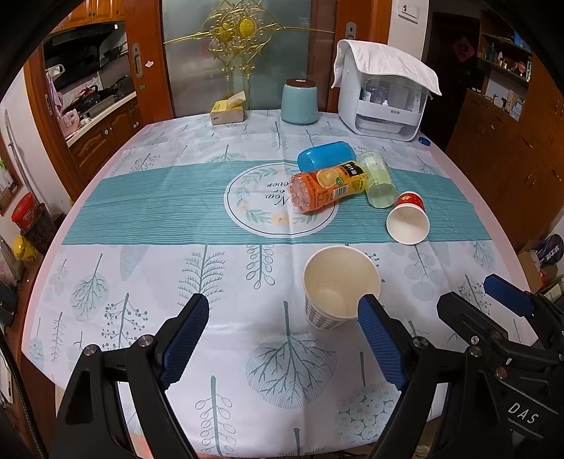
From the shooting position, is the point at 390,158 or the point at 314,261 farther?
the point at 390,158

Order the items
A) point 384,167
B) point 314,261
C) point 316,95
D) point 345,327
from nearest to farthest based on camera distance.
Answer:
point 314,261, point 345,327, point 384,167, point 316,95

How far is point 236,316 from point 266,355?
0.06 meters

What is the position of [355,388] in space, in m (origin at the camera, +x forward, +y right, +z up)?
(0.188, 0.082, -0.165)

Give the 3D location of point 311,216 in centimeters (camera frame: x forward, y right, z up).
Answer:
(34.7, 5.0, 3.7)

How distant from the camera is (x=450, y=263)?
0.29 metres

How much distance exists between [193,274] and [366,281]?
0.706 ft

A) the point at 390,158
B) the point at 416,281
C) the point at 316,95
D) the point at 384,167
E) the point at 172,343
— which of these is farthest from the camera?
the point at 316,95

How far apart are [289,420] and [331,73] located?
934 millimetres

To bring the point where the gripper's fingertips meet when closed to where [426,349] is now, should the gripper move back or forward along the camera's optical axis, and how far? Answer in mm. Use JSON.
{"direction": "back", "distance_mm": 68}

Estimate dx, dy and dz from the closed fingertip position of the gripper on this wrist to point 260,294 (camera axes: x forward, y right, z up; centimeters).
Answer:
(13.0, -2.5, -3.3)

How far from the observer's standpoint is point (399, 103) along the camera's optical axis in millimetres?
488

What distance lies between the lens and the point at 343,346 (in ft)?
0.72

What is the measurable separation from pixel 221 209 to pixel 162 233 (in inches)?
4.27

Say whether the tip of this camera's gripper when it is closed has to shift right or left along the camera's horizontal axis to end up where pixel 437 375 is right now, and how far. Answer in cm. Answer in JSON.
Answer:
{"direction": "right", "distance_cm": 5.5}

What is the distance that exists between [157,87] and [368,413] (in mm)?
1022

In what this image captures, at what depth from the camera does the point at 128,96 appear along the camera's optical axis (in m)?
1.20

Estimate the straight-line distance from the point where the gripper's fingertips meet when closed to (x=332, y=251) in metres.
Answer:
0.09

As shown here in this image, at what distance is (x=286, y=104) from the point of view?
0.55m

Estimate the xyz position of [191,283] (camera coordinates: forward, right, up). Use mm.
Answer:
(266, -117, -58)

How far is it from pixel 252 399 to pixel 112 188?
1.711 ft

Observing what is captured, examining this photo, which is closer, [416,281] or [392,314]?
[392,314]

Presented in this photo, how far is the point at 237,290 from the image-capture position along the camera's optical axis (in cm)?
26.3

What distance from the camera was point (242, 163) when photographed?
440mm

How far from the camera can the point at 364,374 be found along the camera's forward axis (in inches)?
7.78

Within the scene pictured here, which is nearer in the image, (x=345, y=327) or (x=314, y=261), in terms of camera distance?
(x=314, y=261)

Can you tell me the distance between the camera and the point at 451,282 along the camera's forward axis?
0.27m
